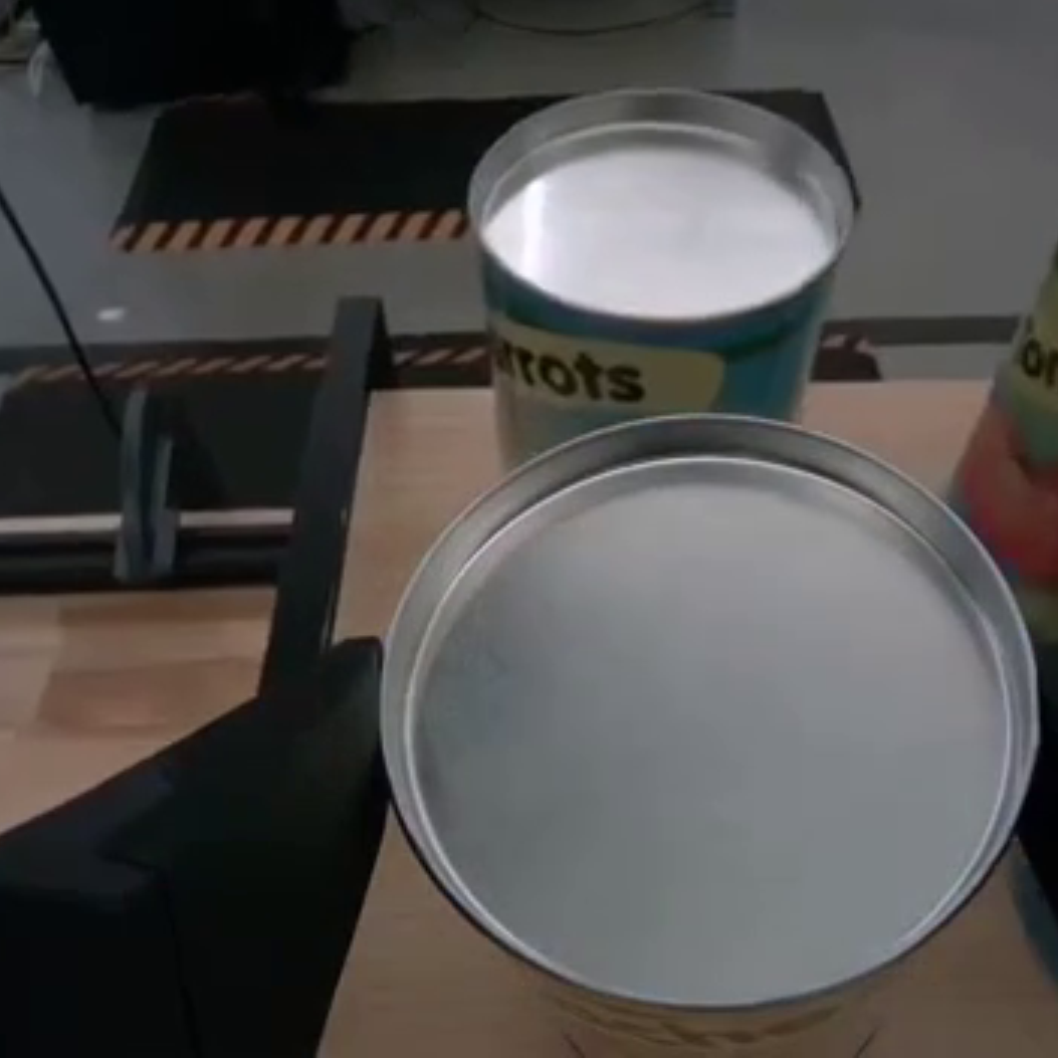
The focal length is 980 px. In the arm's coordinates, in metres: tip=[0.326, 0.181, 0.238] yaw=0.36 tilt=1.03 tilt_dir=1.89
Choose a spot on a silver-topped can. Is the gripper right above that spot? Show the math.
Silver-topped can: pixel (706, 712)
Spot straight below the gripper: (706, 694)
Offset right in the picture ≈ -0.001 m
Offset up in the picture ≈ -0.006 m
Picture right, in the arm's axes = (cos(yaw), sin(yaw)) = (cos(0.36), sin(0.36)) = (0.936, 0.352)
Picture up, in the arm's axes = (-sin(yaw), cos(yaw)) = (-0.352, 0.936)
Move = offset right * picture right + offset up * picture up = -0.001 * (0.936, 0.352) + (-0.006) * (-0.352, 0.936) = (0.001, -0.006) m
Target = tip + move = (0.326, 0.181) + (0.001, -0.006) = (0.327, 0.175) m
Length of the move = sqrt(0.001^2 + (-0.006)^2) = 0.006 m
Lined up (within 0.02 m)? 0.006 < 0.02, so yes
